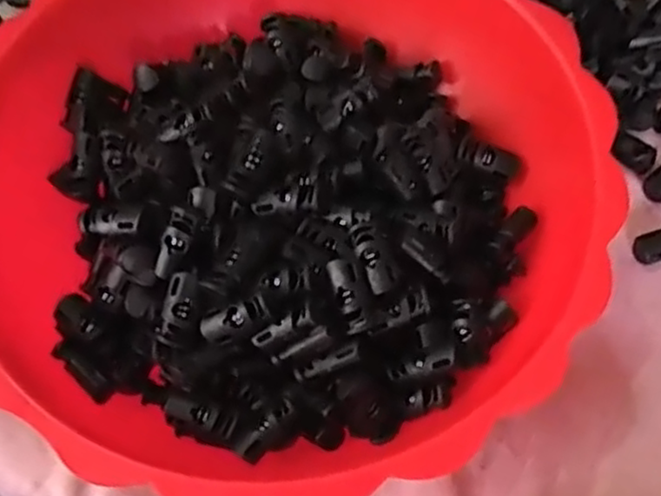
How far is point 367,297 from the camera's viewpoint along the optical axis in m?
0.252

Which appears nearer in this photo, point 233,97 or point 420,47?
point 233,97

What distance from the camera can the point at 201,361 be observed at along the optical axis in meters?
0.251

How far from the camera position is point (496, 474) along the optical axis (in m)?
0.269

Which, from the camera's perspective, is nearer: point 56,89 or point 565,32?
point 565,32

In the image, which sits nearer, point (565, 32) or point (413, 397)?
point (413, 397)

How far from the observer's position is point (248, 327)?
248 mm

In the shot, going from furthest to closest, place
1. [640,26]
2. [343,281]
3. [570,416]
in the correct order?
[640,26]
[570,416]
[343,281]

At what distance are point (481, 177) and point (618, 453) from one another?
12.8cm

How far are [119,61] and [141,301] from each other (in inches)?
4.81

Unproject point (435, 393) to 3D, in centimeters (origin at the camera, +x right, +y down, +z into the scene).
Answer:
(3.9, 5.4, 25.2)

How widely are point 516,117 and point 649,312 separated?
10.3 centimetres

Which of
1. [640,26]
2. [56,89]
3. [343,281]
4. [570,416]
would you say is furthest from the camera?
[640,26]

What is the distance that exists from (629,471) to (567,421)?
0.031 m

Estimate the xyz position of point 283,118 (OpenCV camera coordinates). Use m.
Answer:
(-0.018, -0.048, 0.290)

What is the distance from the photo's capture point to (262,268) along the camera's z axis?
0.839 ft

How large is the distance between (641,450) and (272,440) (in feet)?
0.496

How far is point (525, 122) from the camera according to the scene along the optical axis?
303 millimetres

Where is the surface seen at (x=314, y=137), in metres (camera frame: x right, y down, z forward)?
(-0.006, -0.042, 0.293)

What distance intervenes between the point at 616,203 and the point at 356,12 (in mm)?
155

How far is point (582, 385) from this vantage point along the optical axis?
28.7 centimetres

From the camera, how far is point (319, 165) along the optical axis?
0.925 feet

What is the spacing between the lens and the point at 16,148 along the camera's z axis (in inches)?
11.70
